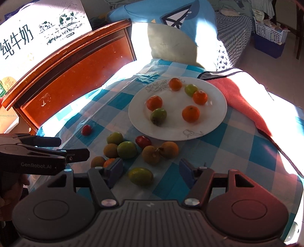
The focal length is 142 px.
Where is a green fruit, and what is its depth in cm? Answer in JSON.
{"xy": [141, 176], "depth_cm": 18.7}
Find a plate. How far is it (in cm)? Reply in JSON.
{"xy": [217, 116], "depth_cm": 23.6}
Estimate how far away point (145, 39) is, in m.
0.438
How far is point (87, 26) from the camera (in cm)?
35.0
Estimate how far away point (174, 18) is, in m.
0.311
